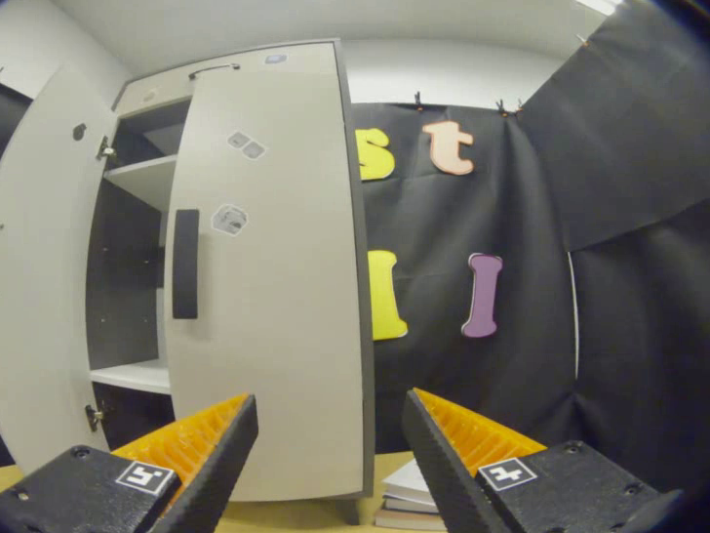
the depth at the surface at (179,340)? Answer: The distance from the camera to the surface at (179,340) is 35.2 cm.
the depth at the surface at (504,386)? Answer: The distance from the camera to the surface at (504,386) is 91.0 cm.
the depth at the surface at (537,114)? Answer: The distance from the camera to the surface at (537,114) is 92.4 cm.
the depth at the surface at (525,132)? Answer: The distance from the camera to the surface at (525,132) is 103.0 cm.
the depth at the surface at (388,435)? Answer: The distance from the camera to the surface at (388,435) is 91.3 cm.
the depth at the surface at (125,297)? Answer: The distance from the camera to the surface at (125,297) is 55.2 cm.
